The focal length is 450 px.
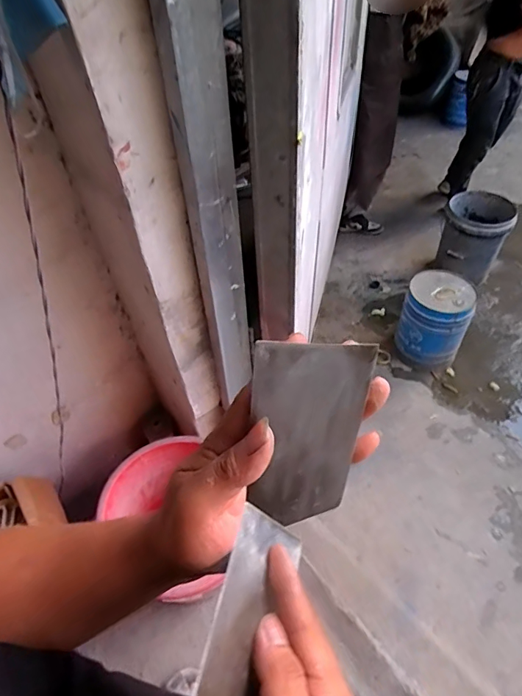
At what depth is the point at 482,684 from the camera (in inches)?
44.06

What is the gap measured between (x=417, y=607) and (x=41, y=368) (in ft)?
3.859

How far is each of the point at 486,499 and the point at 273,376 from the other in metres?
1.614

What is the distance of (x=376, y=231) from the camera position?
2.805 m

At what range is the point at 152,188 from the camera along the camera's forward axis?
71.7cm

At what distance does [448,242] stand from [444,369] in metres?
0.776

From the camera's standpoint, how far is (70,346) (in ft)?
3.688

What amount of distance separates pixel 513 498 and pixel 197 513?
1694 millimetres

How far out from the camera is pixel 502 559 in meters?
1.387

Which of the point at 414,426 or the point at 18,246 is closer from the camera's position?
the point at 18,246

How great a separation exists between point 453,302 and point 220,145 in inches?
57.17

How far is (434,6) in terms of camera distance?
2.005m

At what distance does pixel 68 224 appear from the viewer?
0.942 metres

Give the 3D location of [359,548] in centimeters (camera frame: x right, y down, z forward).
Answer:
(29.7, 60.2, 135.1)

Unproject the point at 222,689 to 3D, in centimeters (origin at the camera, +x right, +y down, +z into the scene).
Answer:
(-1.8, 16.2, 21.4)

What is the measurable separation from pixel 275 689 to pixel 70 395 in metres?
1.103

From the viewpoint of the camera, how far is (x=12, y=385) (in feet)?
3.450

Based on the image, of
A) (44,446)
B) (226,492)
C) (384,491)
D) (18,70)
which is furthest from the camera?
(384,491)

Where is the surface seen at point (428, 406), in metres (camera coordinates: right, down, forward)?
(0.705, 0.245, 1.889)

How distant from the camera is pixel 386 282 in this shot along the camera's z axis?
252.9cm

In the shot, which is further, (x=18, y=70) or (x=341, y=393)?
(x=18, y=70)

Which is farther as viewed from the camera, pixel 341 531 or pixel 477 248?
pixel 477 248

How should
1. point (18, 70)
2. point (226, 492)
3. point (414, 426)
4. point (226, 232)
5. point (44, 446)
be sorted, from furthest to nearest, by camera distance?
point (414, 426) > point (44, 446) > point (226, 232) > point (18, 70) > point (226, 492)
